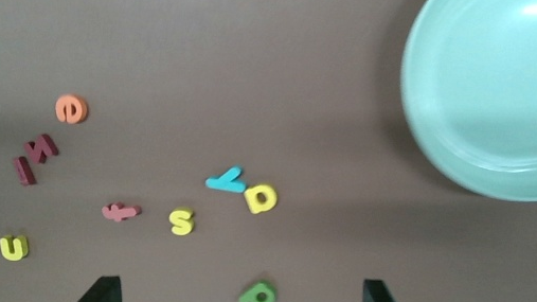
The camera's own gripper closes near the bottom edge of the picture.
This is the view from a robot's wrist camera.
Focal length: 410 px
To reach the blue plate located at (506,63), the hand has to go right.
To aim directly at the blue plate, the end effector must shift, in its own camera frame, up.
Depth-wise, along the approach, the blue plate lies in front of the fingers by 16.4 centimetres.
